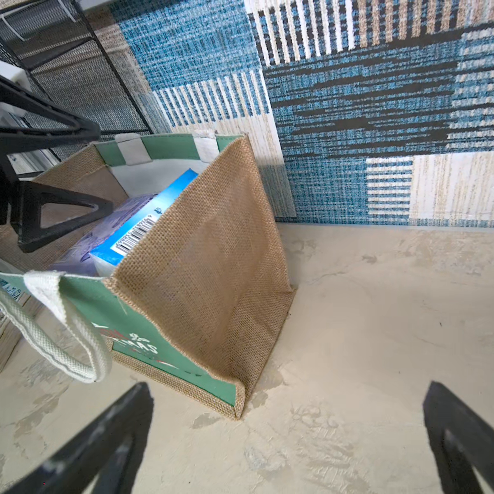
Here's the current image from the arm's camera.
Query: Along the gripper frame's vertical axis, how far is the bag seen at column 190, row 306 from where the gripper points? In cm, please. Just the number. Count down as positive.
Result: 6.5
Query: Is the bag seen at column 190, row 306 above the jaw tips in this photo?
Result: yes
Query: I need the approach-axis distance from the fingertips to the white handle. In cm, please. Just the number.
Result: 9.3
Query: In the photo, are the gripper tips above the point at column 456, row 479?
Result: yes
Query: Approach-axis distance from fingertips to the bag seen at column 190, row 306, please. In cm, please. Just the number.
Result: 13.1
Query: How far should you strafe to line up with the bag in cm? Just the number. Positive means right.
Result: -8.7
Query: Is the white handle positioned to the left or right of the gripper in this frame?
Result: left
